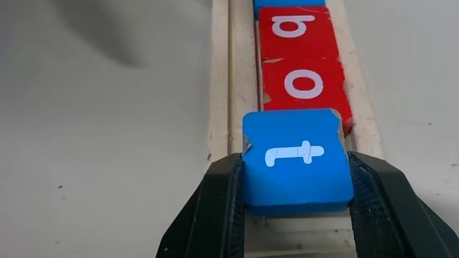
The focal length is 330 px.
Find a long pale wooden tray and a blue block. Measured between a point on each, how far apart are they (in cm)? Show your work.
Long pale wooden tray: at (284, 235), depth: about 9.8 cm
Blue block: at (297, 171), depth: about 9.0 cm
Gap across the image: about 2.1 cm
Depth gap = 9.8 - 9.0 = 0.8 cm
Distance = sqrt(gap across the image^2 + depth gap^2) = sqrt(2.1^2 + 0.8^2) = 2.2 cm
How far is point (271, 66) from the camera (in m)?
0.123
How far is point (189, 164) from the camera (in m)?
0.118
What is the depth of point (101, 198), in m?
0.112
